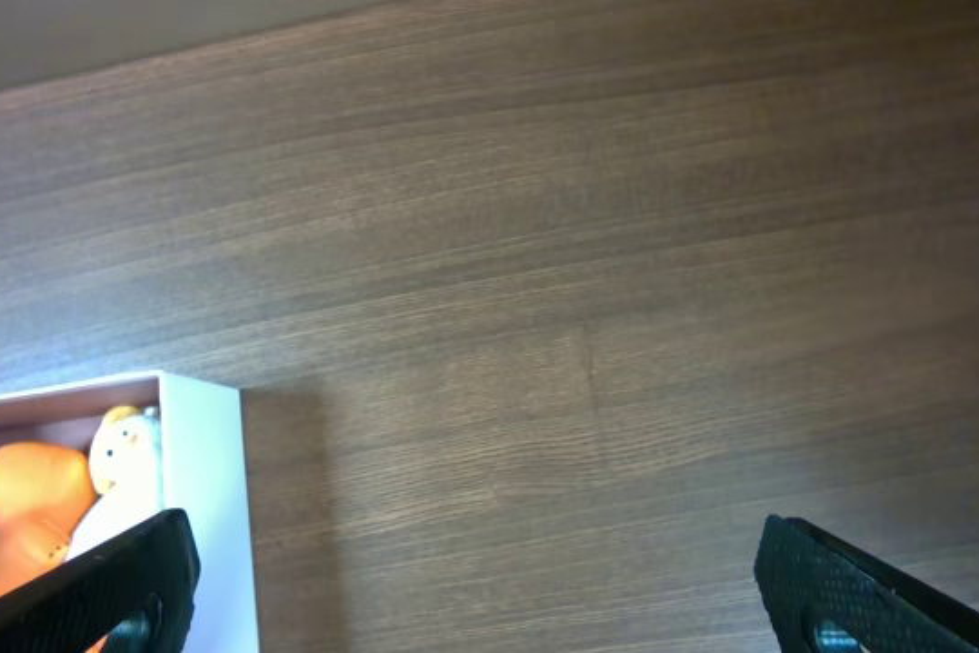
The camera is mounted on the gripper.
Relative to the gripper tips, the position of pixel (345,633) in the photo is lower.
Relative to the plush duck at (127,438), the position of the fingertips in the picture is lower.
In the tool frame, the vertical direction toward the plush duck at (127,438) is down.
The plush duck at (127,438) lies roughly 13.4 inches from the fingertips.
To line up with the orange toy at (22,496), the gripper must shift left.
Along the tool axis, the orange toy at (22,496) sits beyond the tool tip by 7.3 inches.
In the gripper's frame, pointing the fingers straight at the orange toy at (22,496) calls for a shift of 10.4 inches to the left and 6.0 inches down.
